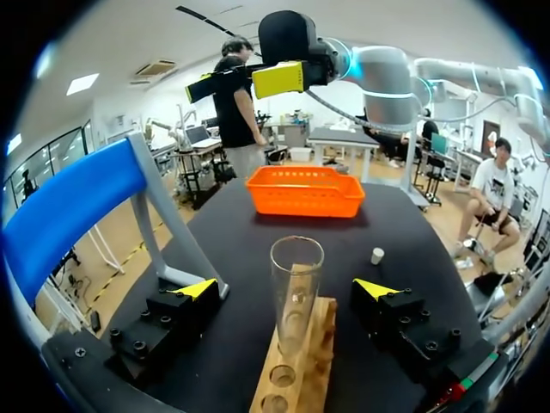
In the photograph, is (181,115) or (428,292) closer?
(428,292)

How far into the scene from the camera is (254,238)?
1.315 ft

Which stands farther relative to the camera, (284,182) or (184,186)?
(184,186)

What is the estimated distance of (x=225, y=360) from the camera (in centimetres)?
17.9

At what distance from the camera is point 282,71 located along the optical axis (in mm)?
101

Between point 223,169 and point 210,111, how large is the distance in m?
4.654

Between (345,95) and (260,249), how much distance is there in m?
5.210

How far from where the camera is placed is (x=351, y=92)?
3.922 metres

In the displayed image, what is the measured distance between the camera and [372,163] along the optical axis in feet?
11.415

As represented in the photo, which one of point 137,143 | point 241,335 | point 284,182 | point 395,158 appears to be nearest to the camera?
point 137,143

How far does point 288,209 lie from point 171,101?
610.6cm

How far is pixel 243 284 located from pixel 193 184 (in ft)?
7.751

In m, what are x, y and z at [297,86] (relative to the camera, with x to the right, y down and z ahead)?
(0.011, -0.101, 0.117)

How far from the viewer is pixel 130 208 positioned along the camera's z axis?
92.50 inches

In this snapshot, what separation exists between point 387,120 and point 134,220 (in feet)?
9.651

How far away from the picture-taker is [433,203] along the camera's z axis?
6.333 feet

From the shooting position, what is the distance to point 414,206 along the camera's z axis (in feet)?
1.612

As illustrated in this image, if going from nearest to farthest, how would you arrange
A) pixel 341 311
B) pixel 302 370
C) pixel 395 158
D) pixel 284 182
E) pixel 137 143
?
pixel 302 370 < pixel 137 143 < pixel 341 311 < pixel 284 182 < pixel 395 158

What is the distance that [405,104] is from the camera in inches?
9.19

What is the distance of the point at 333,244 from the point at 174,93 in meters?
6.453

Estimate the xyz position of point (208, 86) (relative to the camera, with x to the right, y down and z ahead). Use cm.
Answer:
(-8.1, -13.8, 14.8)

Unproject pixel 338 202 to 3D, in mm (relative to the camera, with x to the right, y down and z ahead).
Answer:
(130, -30, 422)

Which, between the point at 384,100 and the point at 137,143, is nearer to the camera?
the point at 137,143
